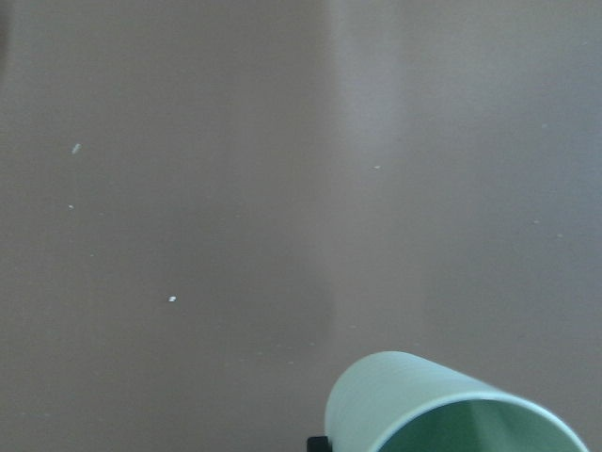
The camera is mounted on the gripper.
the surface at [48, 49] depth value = 28.5 centimeters
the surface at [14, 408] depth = 25.2 centimeters
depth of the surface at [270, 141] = 28.3 centimeters
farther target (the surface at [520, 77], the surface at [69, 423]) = the surface at [520, 77]
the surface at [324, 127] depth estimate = 28.6 centimeters
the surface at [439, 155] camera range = 28.7 centimeters
